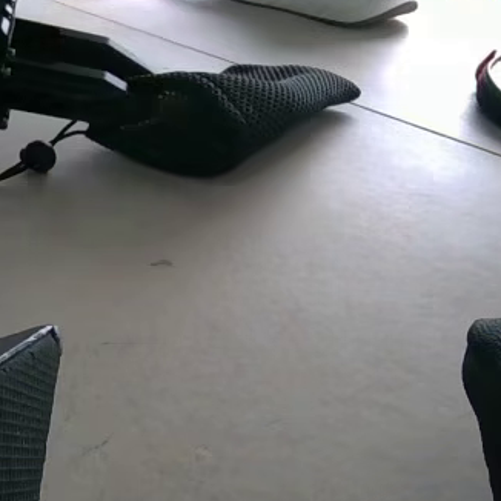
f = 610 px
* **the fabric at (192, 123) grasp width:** 50 millimeters
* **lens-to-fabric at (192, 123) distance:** 301 millimeters
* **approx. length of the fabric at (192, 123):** 138 millimeters
